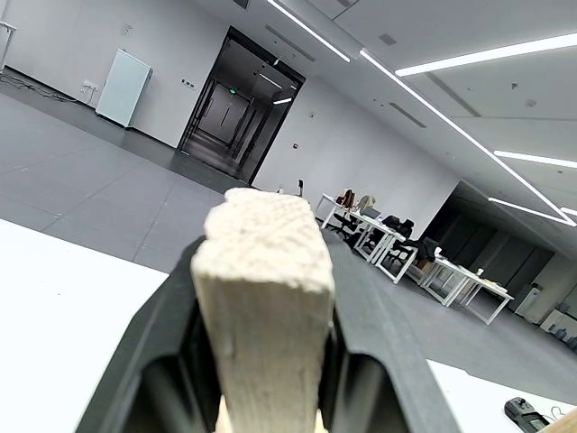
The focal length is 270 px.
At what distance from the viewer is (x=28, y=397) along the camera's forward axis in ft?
0.757

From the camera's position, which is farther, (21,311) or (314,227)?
(21,311)

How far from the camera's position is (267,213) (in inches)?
2.76

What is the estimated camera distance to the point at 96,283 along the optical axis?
14.81 inches

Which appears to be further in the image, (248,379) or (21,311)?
(21,311)

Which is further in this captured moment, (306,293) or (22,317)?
(22,317)

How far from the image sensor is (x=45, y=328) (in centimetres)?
29.1

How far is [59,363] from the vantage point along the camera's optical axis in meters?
0.269

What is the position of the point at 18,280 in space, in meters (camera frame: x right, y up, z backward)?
(-0.318, -0.064, -0.323)

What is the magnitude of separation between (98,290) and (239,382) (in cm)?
39.0

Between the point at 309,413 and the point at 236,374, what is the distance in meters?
0.022

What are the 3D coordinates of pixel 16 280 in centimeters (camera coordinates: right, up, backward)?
(-31.8, -6.4, -32.0)

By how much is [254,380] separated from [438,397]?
39 millimetres

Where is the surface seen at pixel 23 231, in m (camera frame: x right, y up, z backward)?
(-0.377, -0.007, -0.391)

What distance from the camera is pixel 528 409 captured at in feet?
1.999

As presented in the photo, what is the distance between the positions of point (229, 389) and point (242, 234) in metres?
0.038

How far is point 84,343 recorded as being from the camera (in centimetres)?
30.0

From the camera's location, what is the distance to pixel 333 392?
62 millimetres

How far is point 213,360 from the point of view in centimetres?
6.5

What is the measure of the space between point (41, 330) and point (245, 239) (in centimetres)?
35.3
